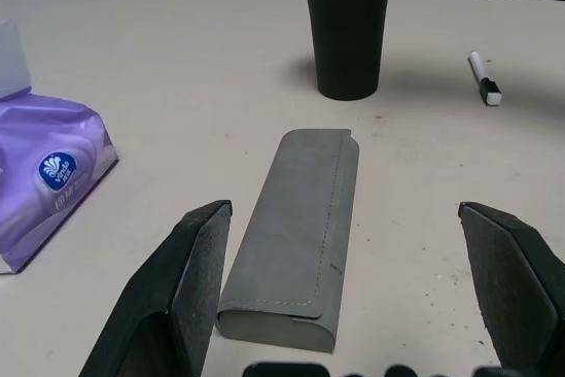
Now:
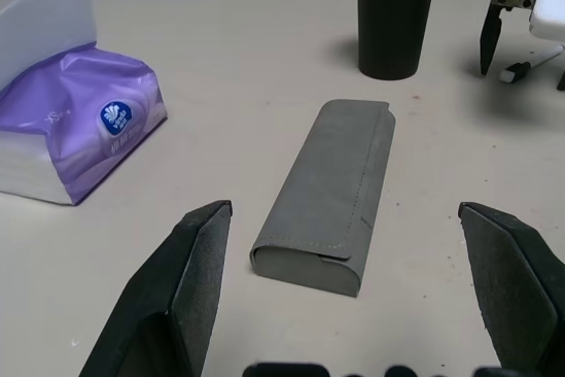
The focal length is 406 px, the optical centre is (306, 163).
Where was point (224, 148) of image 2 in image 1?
[182, 191]
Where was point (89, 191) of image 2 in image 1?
[31, 255]
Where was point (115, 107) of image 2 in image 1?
[56, 159]
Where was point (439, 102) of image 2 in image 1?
[403, 121]
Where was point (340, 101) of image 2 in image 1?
[300, 131]
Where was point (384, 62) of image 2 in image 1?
[343, 83]
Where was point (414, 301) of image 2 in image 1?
[394, 351]
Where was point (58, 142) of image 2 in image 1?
out of view
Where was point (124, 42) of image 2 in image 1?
[69, 77]
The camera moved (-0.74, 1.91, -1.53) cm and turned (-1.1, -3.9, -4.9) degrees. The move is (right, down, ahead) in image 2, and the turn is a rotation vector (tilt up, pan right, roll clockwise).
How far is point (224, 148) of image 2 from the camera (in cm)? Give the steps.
In image 1: (182, 191)
Lens distortion: small
With the camera's turn undone = (182, 191) rotated by (1.1, 3.9, 4.9) degrees = (210, 173)
Shift in y = 173 - 148 = 25 px
Pixels from centre = 173 - 163 = 10 px
Depth = (focal length * move down - pixels from centre * move ahead) / shift = (406 * 1.91 - 10 * (-1.53)) / 25 = (775.46 - (-15.3)) / 25 = 790.76 / 25 = 31.6 cm
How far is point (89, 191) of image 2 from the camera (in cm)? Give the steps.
In image 1: (31, 255)
Lens distortion: small
With the camera's turn undone = (31, 255) rotated by (1.1, 3.9, 4.9) degrees = (64, 222)
Shift in y = 222 - 191 = 31 px
Pixels from centre = 222 - 163 = 59 px
Depth = (focal length * move down - pixels from centre * move ahead) / shift = (406 * 1.91 - 59 * (-1.53)) / 31 = (775.46 - (-90.27)) / 31 = 865.73 / 31 = 27.9 cm
